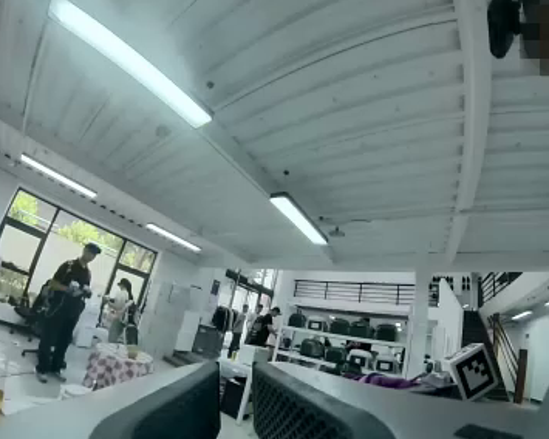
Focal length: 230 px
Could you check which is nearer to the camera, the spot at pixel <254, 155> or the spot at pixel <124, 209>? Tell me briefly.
The spot at pixel <254, 155>, it seems.
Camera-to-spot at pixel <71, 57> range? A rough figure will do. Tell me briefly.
Maybe 5 feet.
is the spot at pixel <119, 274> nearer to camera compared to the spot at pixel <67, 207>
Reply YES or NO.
NO.
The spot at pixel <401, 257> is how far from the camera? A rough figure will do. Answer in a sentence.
I'd say 13 feet.
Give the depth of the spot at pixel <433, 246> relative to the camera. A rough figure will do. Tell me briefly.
Maybe 12 feet.
